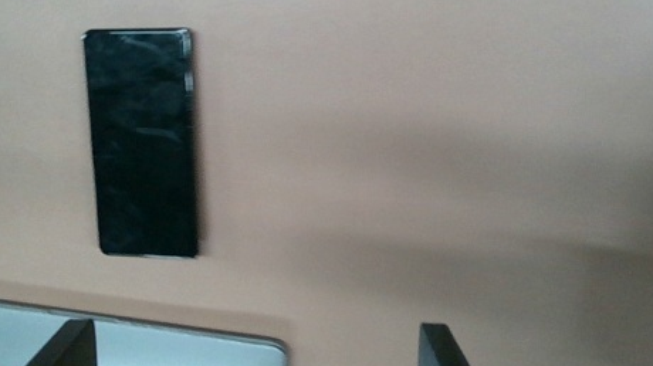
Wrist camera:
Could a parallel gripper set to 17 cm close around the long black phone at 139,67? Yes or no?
Yes
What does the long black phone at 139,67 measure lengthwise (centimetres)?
Looks like 16.0 cm.
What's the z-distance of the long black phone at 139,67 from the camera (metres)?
0.367 m.
